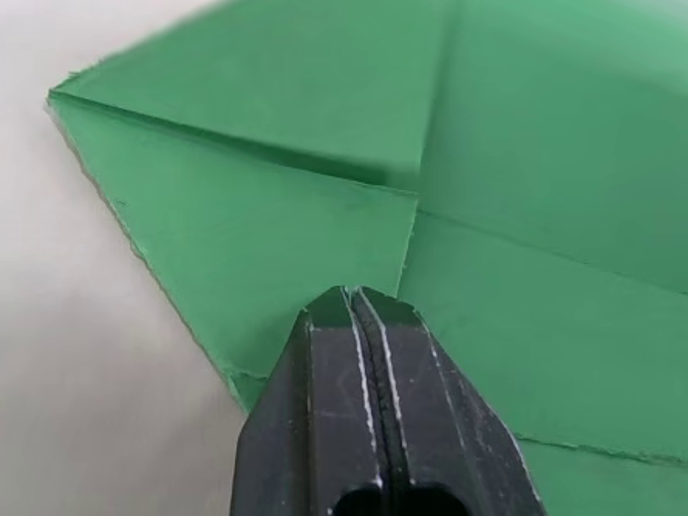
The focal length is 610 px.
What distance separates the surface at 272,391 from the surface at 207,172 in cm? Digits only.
5.6
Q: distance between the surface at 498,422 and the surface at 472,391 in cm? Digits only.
0.5
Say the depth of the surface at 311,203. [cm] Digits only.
11.4
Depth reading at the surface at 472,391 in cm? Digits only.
6.9
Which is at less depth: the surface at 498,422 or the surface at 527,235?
surface at 498,422
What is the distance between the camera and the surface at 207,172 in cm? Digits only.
11.2
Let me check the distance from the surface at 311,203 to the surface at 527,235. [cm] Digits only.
4.6
